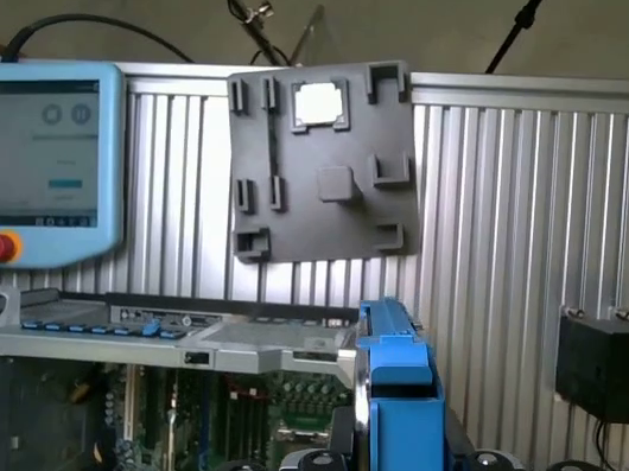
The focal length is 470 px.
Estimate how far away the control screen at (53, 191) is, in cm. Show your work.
Real span ≈ 22.7 cm
Endpoints: (53, 62), (53, 267)
Span in the image = 267 − 62 = 205 px
Distance = focal length × real span / span in the image = 470 × 22.7 / 205 = 52.0 cm
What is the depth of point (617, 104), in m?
0.515
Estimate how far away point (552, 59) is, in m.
1.350
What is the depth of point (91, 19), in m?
0.598
